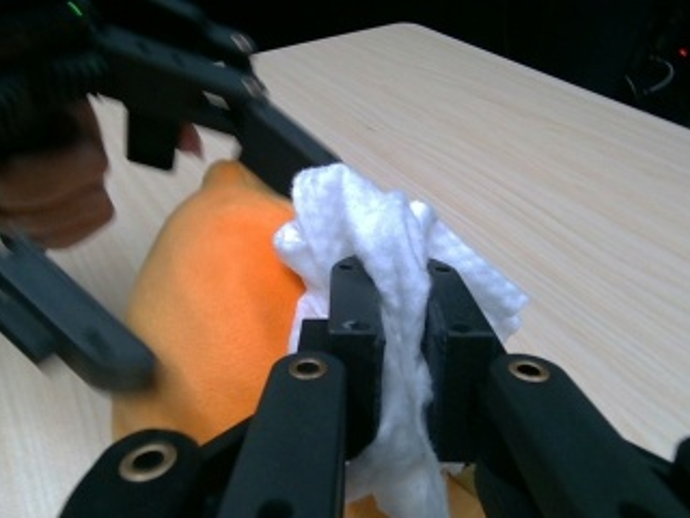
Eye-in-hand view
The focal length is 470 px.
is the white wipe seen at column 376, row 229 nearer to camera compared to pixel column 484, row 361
No

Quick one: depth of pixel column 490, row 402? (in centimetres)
6.6 cm

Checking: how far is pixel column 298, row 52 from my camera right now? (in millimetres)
569 mm

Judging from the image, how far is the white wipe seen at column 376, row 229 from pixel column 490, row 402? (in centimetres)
4.4 cm

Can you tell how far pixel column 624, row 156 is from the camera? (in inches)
16.1 in

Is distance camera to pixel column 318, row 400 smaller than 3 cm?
No

